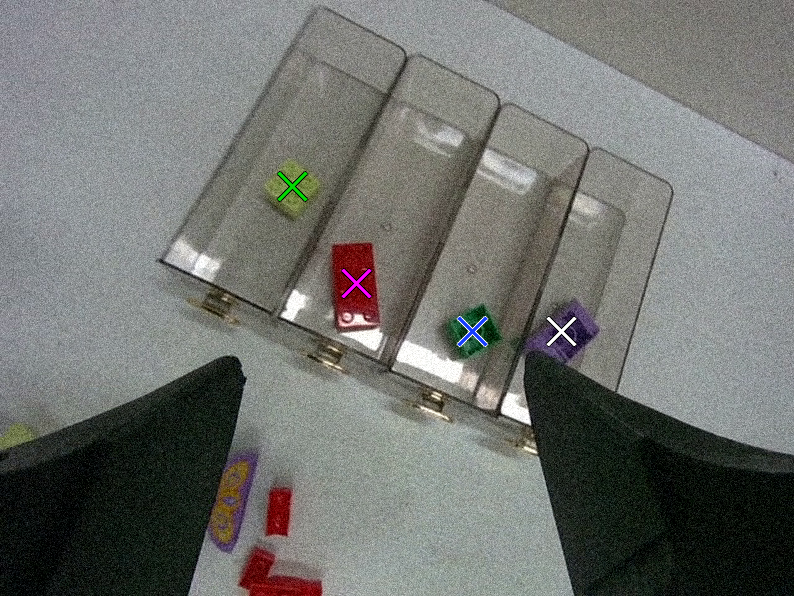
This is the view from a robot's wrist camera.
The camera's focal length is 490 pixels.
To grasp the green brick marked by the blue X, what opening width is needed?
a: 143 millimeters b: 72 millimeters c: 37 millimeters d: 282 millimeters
c: 37 millimeters
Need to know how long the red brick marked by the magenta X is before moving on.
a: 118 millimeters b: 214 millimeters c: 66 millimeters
c: 66 millimeters
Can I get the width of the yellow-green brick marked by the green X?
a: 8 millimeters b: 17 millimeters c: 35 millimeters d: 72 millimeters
c: 35 millimeters
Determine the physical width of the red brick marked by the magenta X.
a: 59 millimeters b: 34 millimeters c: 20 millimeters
b: 34 millimeters
